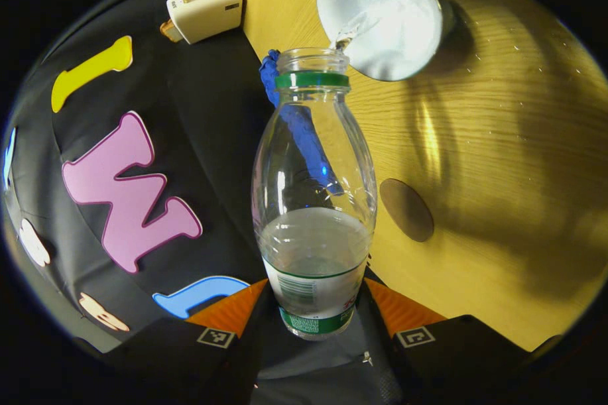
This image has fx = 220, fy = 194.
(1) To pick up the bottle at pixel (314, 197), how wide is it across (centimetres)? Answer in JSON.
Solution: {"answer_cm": 5.1}
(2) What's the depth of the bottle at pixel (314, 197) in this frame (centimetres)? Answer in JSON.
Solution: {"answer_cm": 7.7}
